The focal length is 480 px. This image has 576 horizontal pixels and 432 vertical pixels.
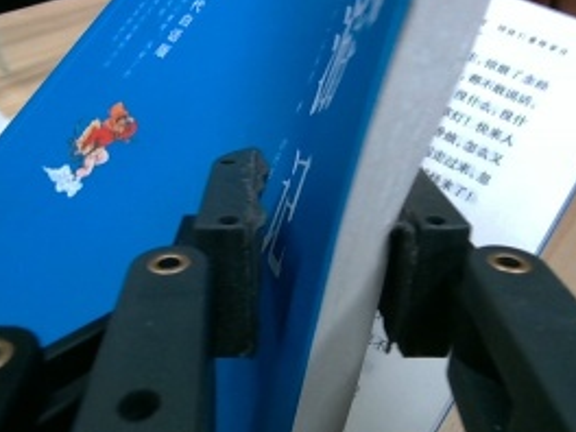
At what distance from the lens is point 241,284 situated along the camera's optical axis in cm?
7.9

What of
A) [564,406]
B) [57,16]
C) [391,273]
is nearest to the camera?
[564,406]

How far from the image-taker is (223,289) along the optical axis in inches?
3.12

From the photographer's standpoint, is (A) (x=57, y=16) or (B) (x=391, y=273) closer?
(B) (x=391, y=273)

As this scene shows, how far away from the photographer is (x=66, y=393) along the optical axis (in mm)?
65

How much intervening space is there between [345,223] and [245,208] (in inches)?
0.72

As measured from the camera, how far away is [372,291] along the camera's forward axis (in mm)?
83

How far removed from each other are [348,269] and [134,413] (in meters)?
0.045

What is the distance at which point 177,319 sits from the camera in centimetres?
6.2

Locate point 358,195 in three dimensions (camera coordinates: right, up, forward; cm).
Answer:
(1.2, 0.4, 8.4)

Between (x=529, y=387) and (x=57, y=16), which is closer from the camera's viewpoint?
(x=529, y=387)

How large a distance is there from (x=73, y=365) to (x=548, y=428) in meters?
0.062

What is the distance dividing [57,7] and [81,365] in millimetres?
506

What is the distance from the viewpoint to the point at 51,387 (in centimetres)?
6.6

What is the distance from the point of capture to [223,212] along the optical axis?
8.2 cm

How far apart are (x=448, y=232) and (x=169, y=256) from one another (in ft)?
0.147

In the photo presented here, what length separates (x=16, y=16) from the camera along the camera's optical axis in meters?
0.452

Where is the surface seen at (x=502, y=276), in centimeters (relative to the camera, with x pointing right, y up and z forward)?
(3.3, -0.9, 7.2)

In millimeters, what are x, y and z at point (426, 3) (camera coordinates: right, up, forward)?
(22, 34, 76)

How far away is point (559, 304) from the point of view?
0.216ft

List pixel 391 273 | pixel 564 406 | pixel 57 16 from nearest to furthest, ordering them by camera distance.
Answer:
pixel 564 406
pixel 391 273
pixel 57 16
